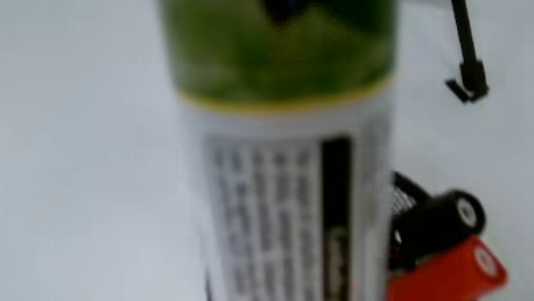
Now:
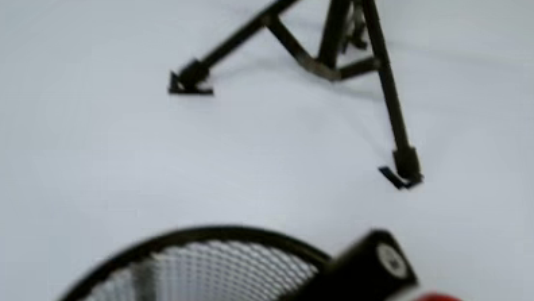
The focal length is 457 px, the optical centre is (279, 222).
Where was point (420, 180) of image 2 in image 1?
[485, 91]
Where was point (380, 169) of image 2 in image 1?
[447, 82]
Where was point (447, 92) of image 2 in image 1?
out of view
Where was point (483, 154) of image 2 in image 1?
out of view
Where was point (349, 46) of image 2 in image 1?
out of view
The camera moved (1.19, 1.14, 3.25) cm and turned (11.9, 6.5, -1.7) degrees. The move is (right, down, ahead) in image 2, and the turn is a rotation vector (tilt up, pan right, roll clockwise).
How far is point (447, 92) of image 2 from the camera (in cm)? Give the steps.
In image 1: out of view, so can't triangulate
Estimated depth ≈ 37.0 cm
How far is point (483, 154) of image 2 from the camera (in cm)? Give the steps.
In image 1: out of view, so can't triangulate
Estimated depth ≈ 32.9 cm
